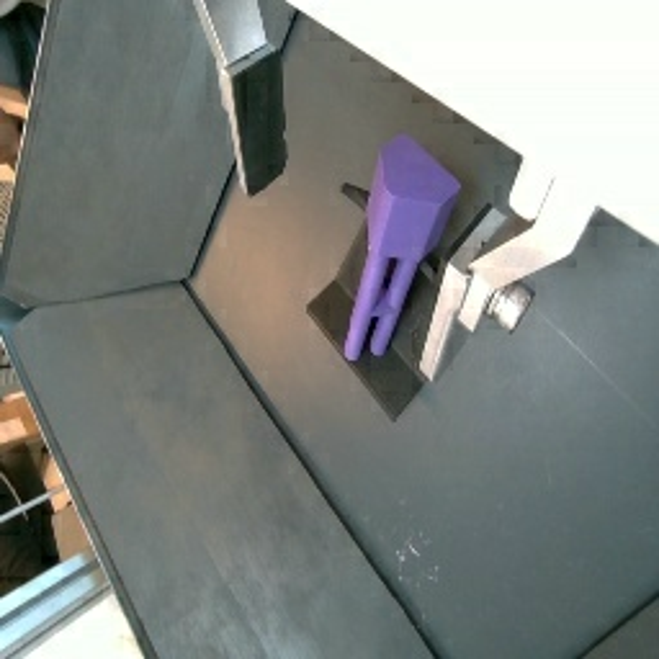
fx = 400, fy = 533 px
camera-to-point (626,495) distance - 30.6 centimeters.
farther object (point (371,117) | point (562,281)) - Point (371,117).
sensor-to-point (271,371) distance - 47.5 centimeters.
